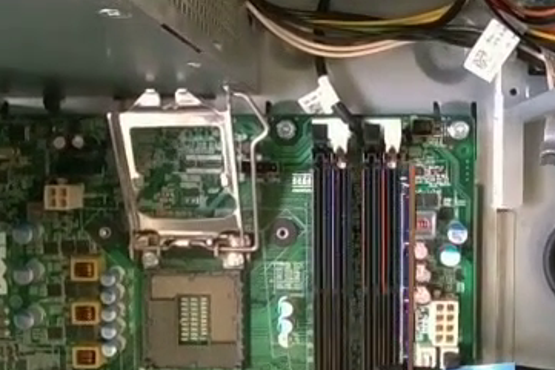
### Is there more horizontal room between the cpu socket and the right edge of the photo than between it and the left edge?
Yes.

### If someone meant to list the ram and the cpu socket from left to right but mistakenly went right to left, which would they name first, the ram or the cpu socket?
The ram.

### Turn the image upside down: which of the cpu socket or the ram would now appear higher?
The cpu socket.

